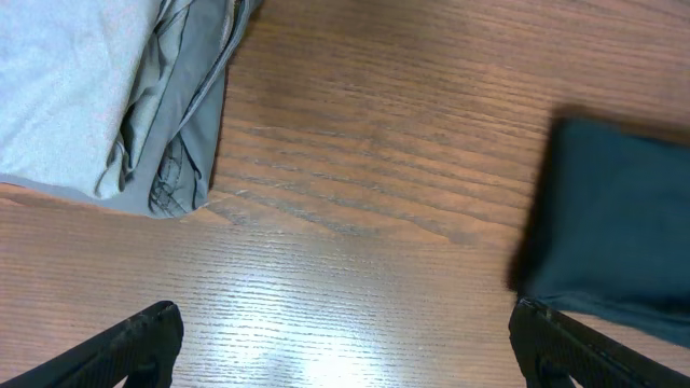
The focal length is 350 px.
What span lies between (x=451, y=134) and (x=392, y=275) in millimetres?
113

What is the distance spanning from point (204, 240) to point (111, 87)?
0.380 ft

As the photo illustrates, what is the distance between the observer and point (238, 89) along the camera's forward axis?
24.0cm

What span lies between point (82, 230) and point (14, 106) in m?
0.10

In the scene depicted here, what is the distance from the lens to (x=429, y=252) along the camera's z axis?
0.26 metres

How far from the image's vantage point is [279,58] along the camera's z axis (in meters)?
0.24

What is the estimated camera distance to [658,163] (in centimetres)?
26.8

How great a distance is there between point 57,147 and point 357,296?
20.0cm

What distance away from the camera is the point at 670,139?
281 millimetres

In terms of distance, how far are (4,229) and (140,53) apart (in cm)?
17.0

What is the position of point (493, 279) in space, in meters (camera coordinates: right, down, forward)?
(0.113, 0.066, 0.270)

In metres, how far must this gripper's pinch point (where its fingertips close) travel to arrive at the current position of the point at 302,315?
0.17

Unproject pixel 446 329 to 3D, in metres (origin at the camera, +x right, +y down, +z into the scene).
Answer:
(0.076, 0.104, 0.268)

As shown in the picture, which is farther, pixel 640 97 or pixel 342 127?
pixel 640 97

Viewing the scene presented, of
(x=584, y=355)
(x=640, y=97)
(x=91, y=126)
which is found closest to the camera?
(x=584, y=355)

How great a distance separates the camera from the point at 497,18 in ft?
0.85

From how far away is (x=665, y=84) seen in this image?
0.28 metres

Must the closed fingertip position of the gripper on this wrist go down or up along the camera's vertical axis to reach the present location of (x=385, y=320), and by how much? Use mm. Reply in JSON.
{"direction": "down", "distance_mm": 61}

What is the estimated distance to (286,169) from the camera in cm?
24.7

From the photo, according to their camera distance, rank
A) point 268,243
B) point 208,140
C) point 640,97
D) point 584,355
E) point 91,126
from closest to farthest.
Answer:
point 584,355, point 91,126, point 208,140, point 268,243, point 640,97

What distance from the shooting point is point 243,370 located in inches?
9.93

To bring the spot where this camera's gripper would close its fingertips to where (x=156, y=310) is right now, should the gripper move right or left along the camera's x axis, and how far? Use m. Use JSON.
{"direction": "left", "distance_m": 0.045}

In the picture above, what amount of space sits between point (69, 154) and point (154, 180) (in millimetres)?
44

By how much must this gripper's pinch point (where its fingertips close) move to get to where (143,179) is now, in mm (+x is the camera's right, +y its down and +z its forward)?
(-114, -42, 101)

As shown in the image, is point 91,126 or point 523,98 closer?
point 91,126

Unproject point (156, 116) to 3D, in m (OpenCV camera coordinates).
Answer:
(-0.104, -0.042, 0.189)

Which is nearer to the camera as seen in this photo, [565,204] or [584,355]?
[584,355]
